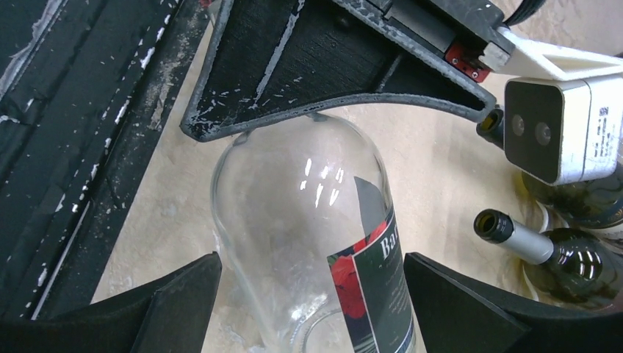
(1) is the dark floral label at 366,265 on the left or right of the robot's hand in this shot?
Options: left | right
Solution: right
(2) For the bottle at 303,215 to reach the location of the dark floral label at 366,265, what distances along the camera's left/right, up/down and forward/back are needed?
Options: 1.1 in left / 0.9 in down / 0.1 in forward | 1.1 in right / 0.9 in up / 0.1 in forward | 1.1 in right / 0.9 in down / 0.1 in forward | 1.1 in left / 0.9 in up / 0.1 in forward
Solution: 1.1 in right / 0.9 in down / 0.1 in forward
